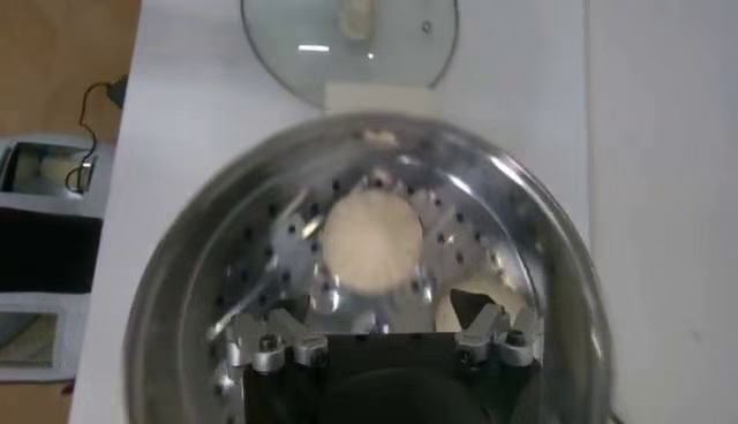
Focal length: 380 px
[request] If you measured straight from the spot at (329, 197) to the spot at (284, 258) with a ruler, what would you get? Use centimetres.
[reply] 5.9 centimetres.
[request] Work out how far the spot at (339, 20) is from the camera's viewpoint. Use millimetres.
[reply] 491 millimetres.
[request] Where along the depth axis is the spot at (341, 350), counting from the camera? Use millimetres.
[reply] 160 millimetres.
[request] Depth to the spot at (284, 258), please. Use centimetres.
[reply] 29.3 centimetres.
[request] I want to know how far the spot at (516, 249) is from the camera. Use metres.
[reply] 0.293 metres.
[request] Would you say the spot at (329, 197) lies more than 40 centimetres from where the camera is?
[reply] No.
